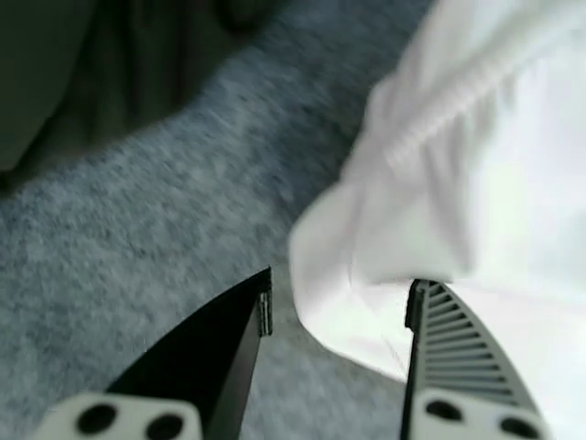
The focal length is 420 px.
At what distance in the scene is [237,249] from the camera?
0.162m

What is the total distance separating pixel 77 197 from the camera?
154 millimetres

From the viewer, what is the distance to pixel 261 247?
0.535 feet

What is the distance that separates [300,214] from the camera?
0.520 ft

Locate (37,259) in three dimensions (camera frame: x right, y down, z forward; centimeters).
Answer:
(-9.7, 1.7, 16.3)

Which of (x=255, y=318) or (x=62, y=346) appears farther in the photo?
(x=62, y=346)

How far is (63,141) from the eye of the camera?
0.145 m

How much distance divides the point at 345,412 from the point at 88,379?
0.382 ft

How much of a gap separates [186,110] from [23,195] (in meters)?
0.069

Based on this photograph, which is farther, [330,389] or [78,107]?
[330,389]

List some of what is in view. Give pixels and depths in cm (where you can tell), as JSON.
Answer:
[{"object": "white shirt", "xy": [458, 183]}, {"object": "dark shirt", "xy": [102, 64], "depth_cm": 13.7}]

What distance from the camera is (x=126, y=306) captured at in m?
0.171

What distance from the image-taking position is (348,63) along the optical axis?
0.469ft

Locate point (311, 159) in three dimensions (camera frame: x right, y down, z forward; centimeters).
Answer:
(0.9, -2.1, 15.2)

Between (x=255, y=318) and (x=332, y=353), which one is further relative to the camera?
(x=332, y=353)

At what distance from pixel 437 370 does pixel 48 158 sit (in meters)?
0.141

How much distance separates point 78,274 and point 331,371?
0.114 metres

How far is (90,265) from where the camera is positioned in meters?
0.164
